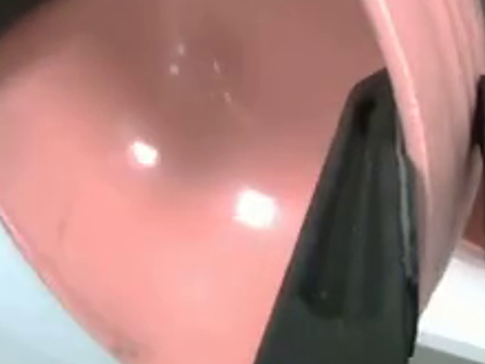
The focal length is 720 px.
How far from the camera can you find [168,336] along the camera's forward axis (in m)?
0.191

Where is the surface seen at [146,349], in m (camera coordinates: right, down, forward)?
(-0.022, 0.041, 0.191)

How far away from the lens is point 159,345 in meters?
0.190

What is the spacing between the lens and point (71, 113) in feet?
0.675

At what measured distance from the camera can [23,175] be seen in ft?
0.664

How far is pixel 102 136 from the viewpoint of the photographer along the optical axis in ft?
0.683

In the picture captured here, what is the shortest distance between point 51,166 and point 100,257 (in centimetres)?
2.7

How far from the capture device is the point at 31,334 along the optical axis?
0.604 m

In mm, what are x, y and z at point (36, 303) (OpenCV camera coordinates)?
(-138, 83, 546)

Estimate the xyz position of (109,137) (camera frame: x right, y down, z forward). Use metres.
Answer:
(-0.035, -0.012, 0.209)

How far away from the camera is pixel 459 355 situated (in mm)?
371

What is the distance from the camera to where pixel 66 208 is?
0.669ft

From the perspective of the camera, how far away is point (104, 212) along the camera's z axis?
0.675ft
